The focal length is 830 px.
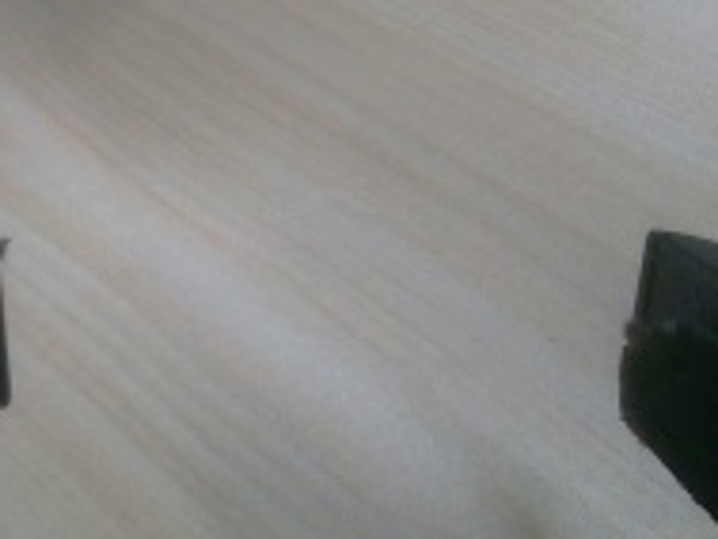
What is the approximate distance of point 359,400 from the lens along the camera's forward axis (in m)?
0.138

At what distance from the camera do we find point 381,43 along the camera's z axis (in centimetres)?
17.7

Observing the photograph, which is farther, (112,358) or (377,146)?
(377,146)

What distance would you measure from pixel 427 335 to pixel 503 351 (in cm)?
1.3

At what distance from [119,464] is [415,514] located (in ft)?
0.153

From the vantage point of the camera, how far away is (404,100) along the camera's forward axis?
169 millimetres

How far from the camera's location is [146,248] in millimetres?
149

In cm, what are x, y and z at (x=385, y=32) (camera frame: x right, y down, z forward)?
(0.5, -5.1, 17.8)

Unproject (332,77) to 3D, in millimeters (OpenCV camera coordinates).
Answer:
(-6, -40, 171)

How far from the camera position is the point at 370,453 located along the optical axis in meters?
0.133

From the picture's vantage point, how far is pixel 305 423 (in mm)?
135

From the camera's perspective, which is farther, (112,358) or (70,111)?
(70,111)

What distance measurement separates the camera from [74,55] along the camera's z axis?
173mm

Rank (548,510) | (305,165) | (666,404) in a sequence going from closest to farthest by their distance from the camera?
(666,404), (548,510), (305,165)

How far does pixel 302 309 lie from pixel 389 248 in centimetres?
2.0

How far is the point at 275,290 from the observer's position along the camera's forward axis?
147mm

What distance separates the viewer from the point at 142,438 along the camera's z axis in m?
0.132

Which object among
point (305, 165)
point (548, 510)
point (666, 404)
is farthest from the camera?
point (305, 165)

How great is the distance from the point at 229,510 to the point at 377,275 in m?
0.048

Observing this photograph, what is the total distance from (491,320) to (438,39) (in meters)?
0.066

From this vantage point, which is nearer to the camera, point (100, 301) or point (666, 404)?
point (666, 404)

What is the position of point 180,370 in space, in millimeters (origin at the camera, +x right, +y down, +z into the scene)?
(-30, 17, 138)
